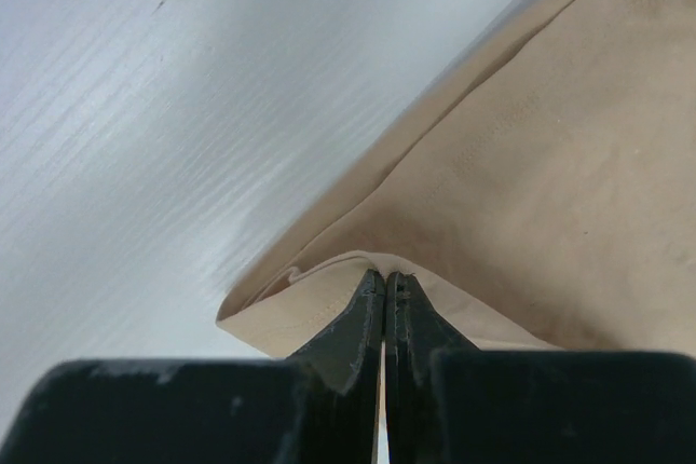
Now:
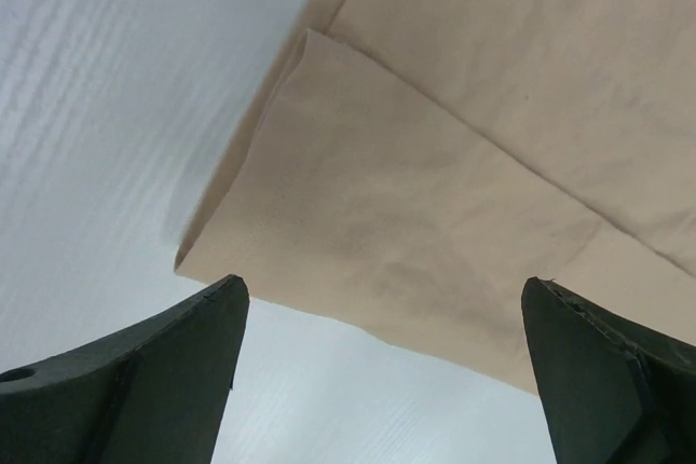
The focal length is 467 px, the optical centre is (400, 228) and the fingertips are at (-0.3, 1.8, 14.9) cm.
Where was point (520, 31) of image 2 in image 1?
[594, 173]
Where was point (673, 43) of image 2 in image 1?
out of view
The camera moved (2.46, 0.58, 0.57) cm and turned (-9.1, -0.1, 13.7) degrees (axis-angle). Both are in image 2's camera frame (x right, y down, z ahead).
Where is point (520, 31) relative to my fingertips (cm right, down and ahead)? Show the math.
Same point in image 1: (594, 173)
Lens distortion: small
With the camera's turn undone = (594, 173) rotated by (9.1, 0.1, -13.7) degrees = (574, 49)
Disparity in x = 574 - 520 = 54 px
Pixels from centre = 574 - 400 = 174 px
Depth = (focal length · move right - pixels from centre · move ahead) / disparity = (467 · 2.46 - 174 · 0.57) / 54 = (1148.82 - 99.18) / 54 = 1049.64 / 54 = 19.4 cm
Right of the camera = (x - centre x) · depth / focal length = (520 - 400) · 19.4 / 467 = 5.0 cm
Down from the camera = (y - centre y) · depth / focal length = (31 - 228) · 19.4 / 467 = -8.2 cm
Offset = (right, down, depth) - fingertips = (5.0, -8.2, 19.4) - (-0.3, 1.8, 14.9) = (5.3, -10.0, 4.5) cm
Would the fingertips close on that exact spot? no
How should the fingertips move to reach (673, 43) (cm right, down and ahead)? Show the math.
Same point in image 1: out of view, so can't triangulate
Estimated depth ≈ 21.5 cm
Right of the camera ≈ 12.7 cm
Down from the camera ≈ -8.6 cm
Offset = (right, down, depth) - fingertips = (12.7, -8.6, 21.5) - (-0.3, 1.8, 14.9) = (13.0, -10.4, 6.6) cm
Would the fingertips close on that exact spot? no
